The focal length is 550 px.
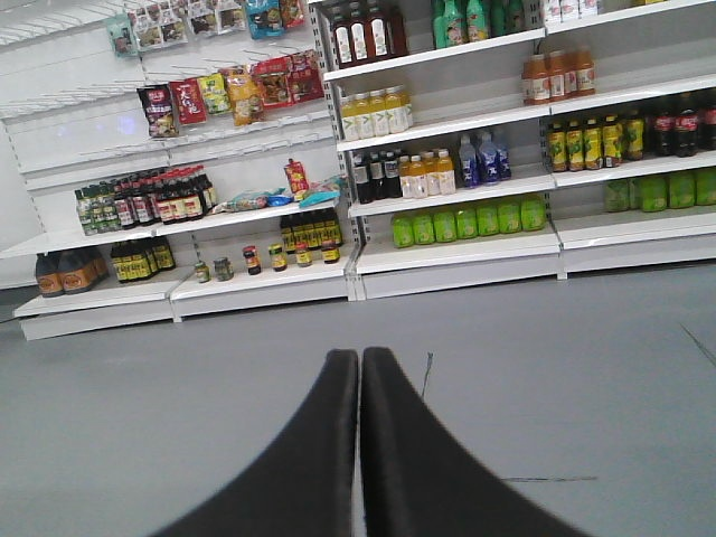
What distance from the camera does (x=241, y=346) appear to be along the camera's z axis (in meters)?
2.306

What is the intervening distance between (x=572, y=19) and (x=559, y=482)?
165.2 centimetres

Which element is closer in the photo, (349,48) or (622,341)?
(622,341)

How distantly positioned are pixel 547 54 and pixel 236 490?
245.8cm

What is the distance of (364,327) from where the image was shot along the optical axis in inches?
88.50

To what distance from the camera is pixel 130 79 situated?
2.723 metres

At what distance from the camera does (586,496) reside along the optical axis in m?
1.248

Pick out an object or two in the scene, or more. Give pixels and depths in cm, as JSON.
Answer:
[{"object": "shelves", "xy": [448, 252], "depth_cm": 242.8}]

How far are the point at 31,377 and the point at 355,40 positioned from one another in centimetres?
198.8

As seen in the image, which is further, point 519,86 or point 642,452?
point 519,86

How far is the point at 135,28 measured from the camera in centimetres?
260.9

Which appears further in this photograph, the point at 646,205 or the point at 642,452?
the point at 646,205

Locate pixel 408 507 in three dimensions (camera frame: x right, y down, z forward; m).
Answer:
(0.006, 0.029, 0.064)

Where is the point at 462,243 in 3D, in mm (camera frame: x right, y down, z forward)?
(487, -46, 2502)

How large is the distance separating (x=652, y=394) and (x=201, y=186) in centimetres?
204.8

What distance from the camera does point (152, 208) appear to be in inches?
105.75

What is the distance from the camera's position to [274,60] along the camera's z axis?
2.551 metres

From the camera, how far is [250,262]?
262.9 centimetres
